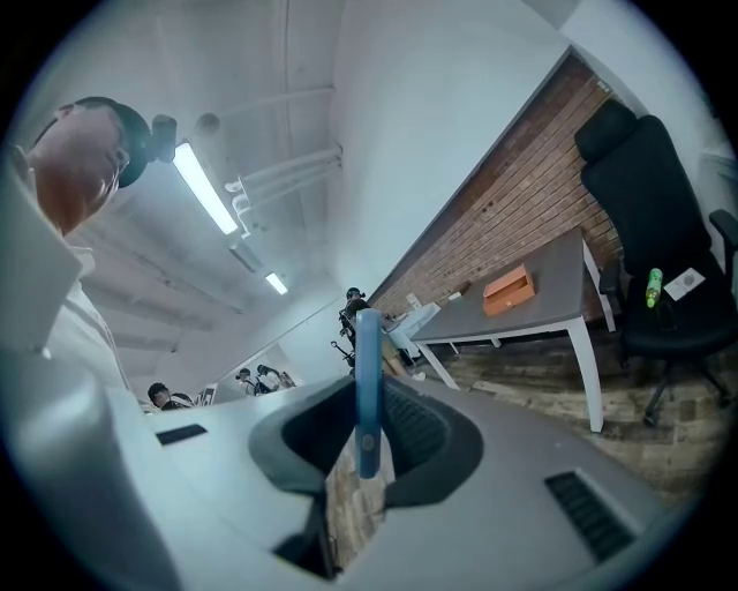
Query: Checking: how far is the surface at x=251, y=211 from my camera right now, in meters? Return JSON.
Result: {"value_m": 1.86}
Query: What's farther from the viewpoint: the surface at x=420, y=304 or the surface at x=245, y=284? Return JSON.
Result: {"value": "surface at x=245, y=284"}
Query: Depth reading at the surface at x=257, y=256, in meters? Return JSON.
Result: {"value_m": 2.34}
